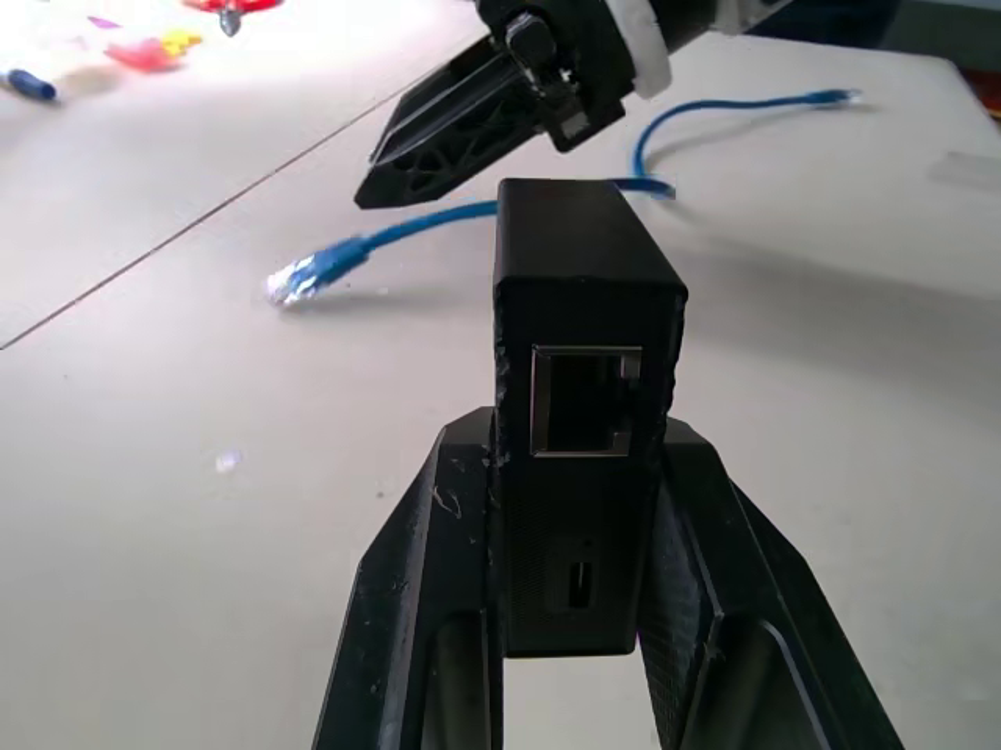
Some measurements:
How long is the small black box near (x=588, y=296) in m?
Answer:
0.072
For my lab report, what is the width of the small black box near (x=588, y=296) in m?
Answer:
0.020
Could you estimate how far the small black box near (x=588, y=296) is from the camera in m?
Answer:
0.069
